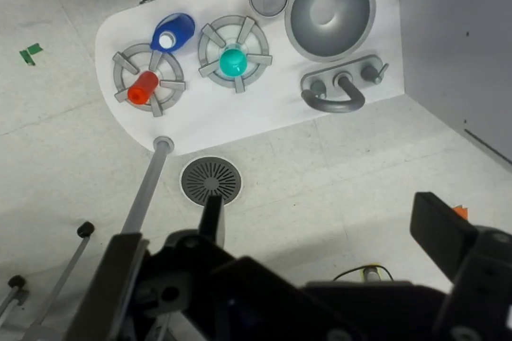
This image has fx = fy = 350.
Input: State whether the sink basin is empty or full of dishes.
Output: empty
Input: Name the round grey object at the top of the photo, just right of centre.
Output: a sink basin
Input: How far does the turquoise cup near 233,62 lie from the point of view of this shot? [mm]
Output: 572 mm
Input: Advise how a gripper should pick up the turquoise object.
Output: grip it gently by its sides
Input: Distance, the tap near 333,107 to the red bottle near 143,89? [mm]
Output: 310 mm
